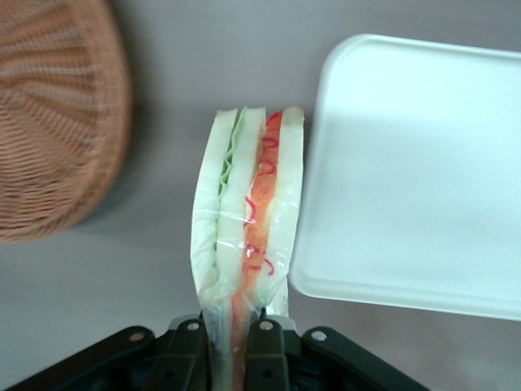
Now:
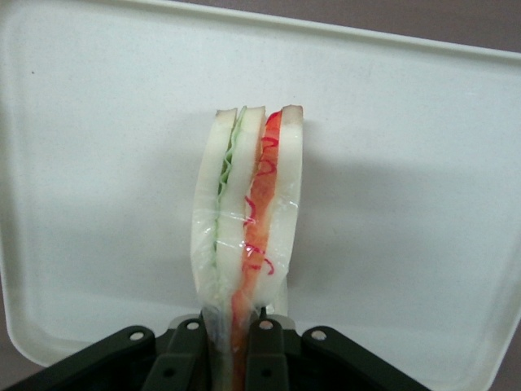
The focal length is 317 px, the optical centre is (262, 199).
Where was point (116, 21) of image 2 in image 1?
[419, 57]
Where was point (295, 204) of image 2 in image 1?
moved
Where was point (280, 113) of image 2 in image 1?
moved
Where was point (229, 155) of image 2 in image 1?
moved
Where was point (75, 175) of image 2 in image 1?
[358, 165]
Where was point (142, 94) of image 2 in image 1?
[423, 108]
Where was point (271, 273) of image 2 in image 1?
moved
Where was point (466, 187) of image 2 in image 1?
out of view
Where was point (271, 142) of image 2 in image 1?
moved
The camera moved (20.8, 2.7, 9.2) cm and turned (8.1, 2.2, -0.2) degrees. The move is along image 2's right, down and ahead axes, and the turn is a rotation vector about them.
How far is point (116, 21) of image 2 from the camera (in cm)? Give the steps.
Same point in image 1: (419, 57)
Lens distortion: small
With the camera's turn undone = (419, 57) rotated by (-8.1, -2.2, 0.2) degrees = (397, 110)
Shift in x = 397 − 116 = 281 px
Pixels from centre = 397 − 262 = 135 px
Depth = (focal length × move right − pixels from centre × move ahead) ÷ shift = (317 × 20.8 − 135 × 9.2) ÷ 281 = (6593.6 − 1242) ÷ 281 = 5351.6 ÷ 281 = 19.0 cm
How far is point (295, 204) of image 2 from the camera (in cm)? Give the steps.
Same point in image 1: it moved, so can't triangulate
Depth by eye ≈ 14.5 cm
